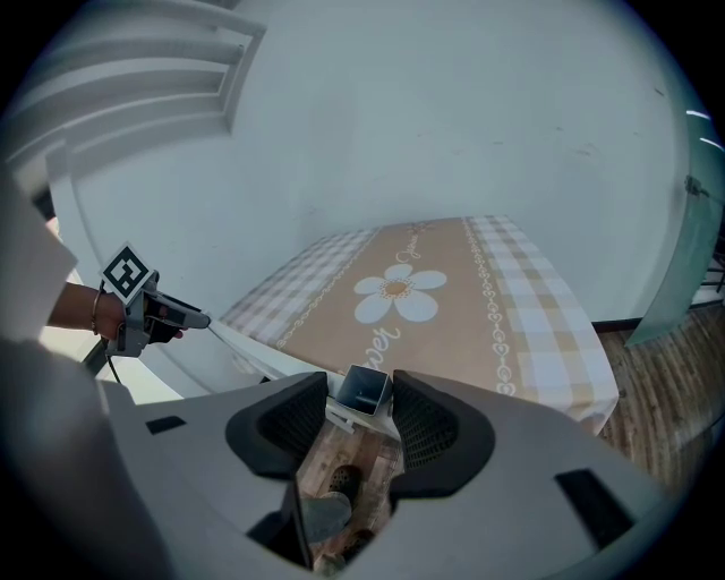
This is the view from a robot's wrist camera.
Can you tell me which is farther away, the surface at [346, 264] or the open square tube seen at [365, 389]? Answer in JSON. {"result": "surface at [346, 264]"}
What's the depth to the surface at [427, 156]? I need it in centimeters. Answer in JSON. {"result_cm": 52.4}
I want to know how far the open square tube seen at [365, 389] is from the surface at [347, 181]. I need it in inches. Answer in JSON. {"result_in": 31.9}
